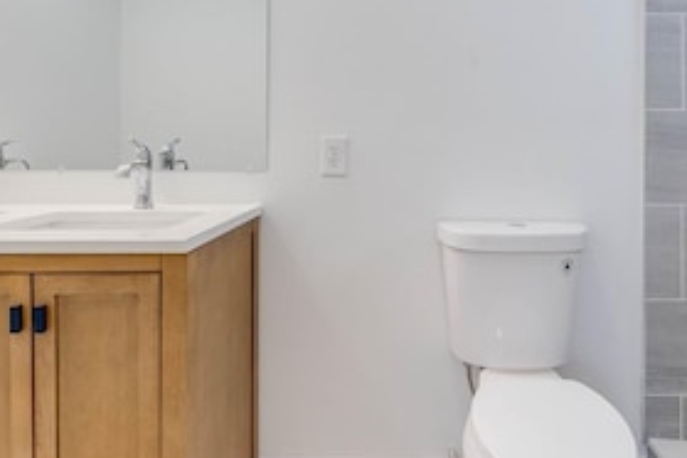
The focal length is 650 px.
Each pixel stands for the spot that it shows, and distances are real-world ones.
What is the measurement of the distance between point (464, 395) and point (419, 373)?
0.15 metres

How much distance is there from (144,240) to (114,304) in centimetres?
15

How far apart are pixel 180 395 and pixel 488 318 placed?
79 centimetres

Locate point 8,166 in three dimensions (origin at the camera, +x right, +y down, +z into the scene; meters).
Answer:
(-0.95, -0.20, 2.01)

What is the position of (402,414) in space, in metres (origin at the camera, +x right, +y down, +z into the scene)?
(0.19, 0.53, 2.00)

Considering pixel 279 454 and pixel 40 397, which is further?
pixel 279 454

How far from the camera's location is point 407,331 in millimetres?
1956

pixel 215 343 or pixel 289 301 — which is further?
pixel 289 301

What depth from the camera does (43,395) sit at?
1.41 meters

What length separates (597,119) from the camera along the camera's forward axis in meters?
1.81

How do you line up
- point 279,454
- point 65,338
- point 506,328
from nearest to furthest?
point 65,338, point 506,328, point 279,454

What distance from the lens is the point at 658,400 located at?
6.21 ft

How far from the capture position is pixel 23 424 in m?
1.42

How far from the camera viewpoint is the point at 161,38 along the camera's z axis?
75.1 inches

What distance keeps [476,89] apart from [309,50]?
0.50 m

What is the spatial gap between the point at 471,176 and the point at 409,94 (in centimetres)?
30

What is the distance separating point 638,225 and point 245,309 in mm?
1148

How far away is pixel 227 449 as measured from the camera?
1.73 m

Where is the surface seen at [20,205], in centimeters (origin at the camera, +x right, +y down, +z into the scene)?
(-90, -9, 201)

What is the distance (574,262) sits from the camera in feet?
5.62

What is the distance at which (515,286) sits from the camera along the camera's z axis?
1.71m

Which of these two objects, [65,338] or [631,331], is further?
[631,331]

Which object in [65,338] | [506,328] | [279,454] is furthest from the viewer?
[279,454]
